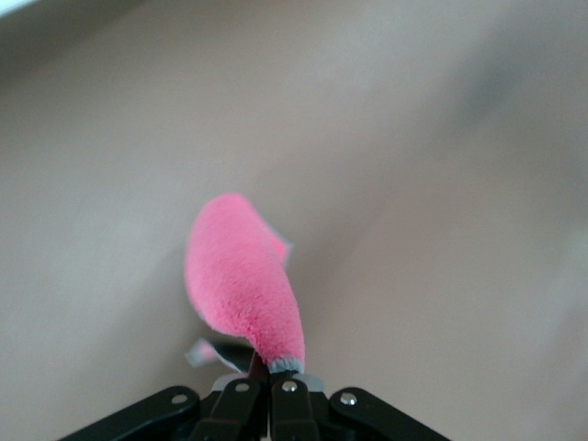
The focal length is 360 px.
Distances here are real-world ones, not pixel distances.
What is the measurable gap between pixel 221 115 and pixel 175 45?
0.10 metres

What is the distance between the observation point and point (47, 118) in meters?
0.37

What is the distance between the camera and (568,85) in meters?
0.68

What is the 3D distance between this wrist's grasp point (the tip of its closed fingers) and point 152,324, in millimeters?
265

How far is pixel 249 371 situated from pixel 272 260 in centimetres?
7.1

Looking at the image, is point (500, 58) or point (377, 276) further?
point (500, 58)

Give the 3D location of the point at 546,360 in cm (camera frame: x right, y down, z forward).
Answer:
(40.3, 22.0, 57.1)

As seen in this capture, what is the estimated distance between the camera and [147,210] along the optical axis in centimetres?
39.3

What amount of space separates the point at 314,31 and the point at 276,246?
30.6 cm

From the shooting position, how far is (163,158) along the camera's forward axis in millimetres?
405

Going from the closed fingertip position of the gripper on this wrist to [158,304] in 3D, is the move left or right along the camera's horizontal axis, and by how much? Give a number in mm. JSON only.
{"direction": "left", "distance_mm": 140}

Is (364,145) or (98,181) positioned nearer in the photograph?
(98,181)

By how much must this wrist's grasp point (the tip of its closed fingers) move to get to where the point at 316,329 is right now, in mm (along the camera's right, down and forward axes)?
(35, 69, 280)

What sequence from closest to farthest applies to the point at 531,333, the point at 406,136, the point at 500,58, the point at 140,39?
the point at 140,39
the point at 406,136
the point at 531,333
the point at 500,58

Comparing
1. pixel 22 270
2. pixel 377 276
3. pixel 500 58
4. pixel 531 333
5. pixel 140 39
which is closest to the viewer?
pixel 22 270

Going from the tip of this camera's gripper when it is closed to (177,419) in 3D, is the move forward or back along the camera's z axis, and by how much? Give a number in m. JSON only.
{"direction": "back", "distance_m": 0.061}

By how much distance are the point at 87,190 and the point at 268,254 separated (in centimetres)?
27.8

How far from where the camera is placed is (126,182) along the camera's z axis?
0.39 m

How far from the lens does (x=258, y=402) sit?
11.4 centimetres

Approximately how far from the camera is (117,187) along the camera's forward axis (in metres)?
0.39

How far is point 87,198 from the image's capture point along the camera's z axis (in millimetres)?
374

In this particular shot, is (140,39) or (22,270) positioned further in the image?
(140,39)

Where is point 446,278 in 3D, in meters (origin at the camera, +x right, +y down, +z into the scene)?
(0.219, 0.080, 0.521)

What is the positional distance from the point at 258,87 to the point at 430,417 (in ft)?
1.64

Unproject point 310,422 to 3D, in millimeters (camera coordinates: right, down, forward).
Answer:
(4, 52, 93)

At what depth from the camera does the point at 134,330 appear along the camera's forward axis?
37.5 cm

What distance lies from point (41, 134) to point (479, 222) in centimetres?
59.0
